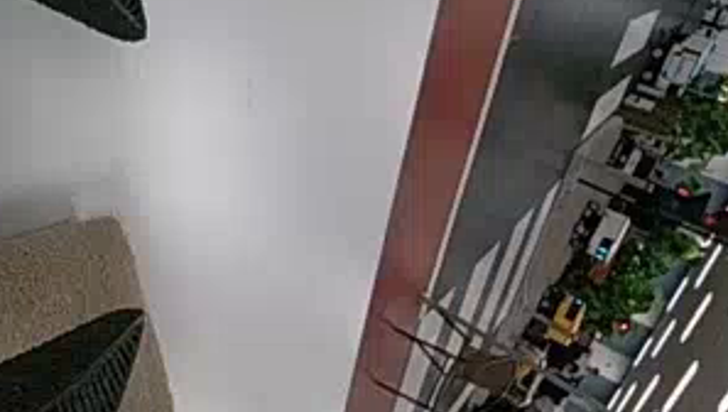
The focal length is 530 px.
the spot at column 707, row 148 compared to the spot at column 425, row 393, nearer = The spot at column 425, row 393
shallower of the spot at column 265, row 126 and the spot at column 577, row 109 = The spot at column 265, row 126
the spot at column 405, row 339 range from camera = 388 cm
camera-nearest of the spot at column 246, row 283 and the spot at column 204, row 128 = The spot at column 204, row 128
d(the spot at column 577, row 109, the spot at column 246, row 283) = 542 cm
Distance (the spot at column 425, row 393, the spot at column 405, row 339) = 141 cm
